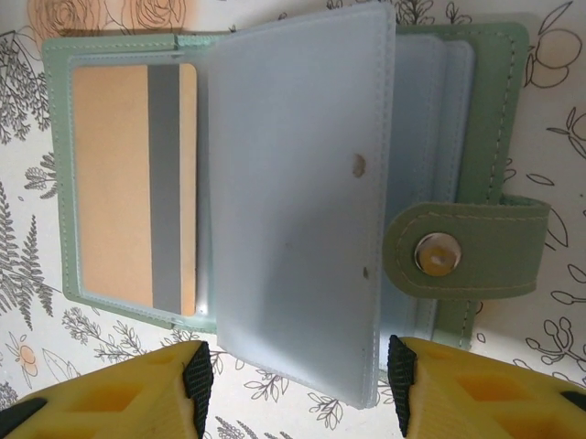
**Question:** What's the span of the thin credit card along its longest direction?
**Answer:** around 86 mm

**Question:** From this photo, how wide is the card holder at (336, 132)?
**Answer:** around 95 mm

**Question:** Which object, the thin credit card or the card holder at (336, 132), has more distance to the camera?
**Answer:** the thin credit card

